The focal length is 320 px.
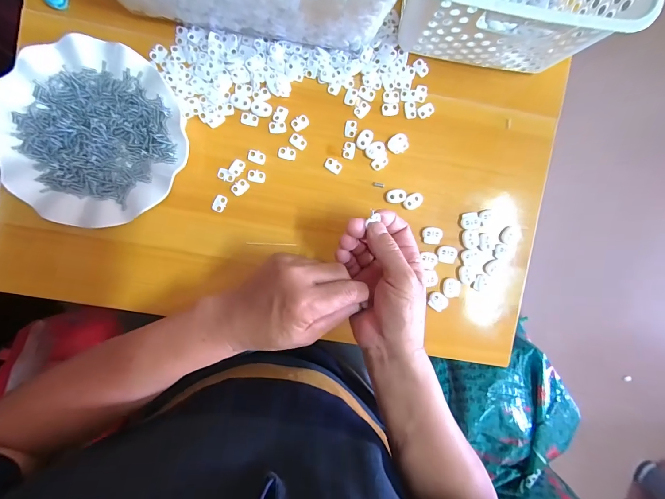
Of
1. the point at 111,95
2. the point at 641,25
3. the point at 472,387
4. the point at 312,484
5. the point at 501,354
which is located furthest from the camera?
the point at 472,387

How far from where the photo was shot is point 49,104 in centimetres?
32.6

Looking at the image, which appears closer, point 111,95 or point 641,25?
point 641,25

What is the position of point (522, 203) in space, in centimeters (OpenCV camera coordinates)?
(22.0, -5.4, 36.7)

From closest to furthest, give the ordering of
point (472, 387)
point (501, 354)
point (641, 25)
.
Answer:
point (641, 25) → point (501, 354) → point (472, 387)

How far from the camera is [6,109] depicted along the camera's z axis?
31.6 cm

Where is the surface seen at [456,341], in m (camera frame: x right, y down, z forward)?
(0.168, 0.125, 0.432)

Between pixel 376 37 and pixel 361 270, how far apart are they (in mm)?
255

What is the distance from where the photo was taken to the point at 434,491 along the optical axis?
0.304m

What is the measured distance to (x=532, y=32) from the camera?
28.3 centimetres

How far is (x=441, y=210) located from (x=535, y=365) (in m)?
0.509

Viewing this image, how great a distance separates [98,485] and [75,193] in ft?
0.884

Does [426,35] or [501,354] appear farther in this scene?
[501,354]

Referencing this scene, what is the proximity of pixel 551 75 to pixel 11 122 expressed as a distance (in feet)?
1.895

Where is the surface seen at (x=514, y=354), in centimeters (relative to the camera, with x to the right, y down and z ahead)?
(38.3, 22.1, 66.7)

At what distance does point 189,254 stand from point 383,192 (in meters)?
0.230

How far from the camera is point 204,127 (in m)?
0.348

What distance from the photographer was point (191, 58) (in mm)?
341

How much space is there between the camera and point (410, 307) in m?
0.268

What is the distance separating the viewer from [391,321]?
27.1cm

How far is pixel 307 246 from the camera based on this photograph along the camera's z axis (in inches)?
14.29

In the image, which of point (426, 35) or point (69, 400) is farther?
point (426, 35)

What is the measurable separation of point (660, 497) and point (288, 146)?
1.450 metres
